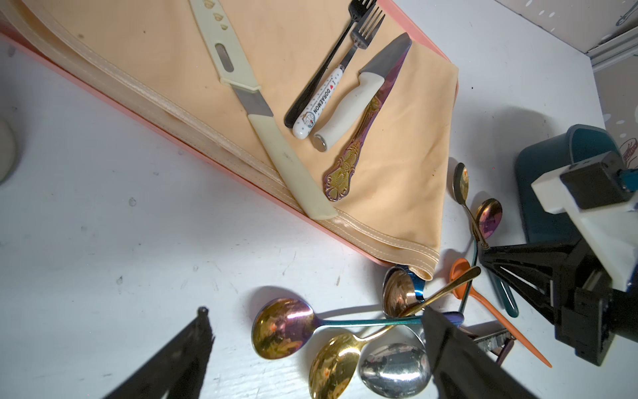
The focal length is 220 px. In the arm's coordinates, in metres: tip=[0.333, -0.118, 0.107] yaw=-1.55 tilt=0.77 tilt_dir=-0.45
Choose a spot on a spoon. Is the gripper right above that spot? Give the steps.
Spoon: pixel (333, 367)
Where the gripper would land: (270, 285)
Gap right in the image ≈ 0.049 m
Gap up in the image ≈ -0.060 m
Image right, in the arm's axes = (cos(yaw), sin(yaw)) = (cos(-1.55), sin(-1.55)) = (0.021, -1.000)
Image up, in the arm's axes = (-sin(yaw), cos(yaw)) = (1.000, 0.021)
Move = gap right * image right + gap up * image up = 0.049 * (0.021, -1.000) + (-0.060) * (1.000, 0.021) = (-0.059, -0.050) m
Goal = tip + move = (0.333, -0.118) + (-0.059, -0.050) = (0.274, -0.168) m
Distance to move = sqrt((-0.059)^2 + (-0.050)^2) = 0.077 m
Lined up (within 0.02 m)? 0.077 >= 0.02, so no
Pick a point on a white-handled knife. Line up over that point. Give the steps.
White-handled knife: pixel (224, 49)
Where the gripper would land: (270, 285)
Gap right in the image ≈ -0.047 m
Gap up in the image ≈ 0.178 m
Image right, in the arm's axes = (cos(yaw), sin(yaw)) = (cos(-1.55), sin(-1.55)) = (0.021, -1.000)
Image up, in the arm's axes = (-sin(yaw), cos(yaw)) = (1.000, 0.021)
Move = gap right * image right + gap up * image up = -0.047 * (0.021, -1.000) + 0.178 * (1.000, 0.021) = (0.177, 0.051) m
Goal = tip + move = (0.333, -0.118) + (0.177, 0.051) = (0.510, -0.067) m
Distance to move = sqrt(0.177^2 + 0.051^2) = 0.184 m
Lined up already (within 0.02 m)? 0.184 >= 0.02, so no
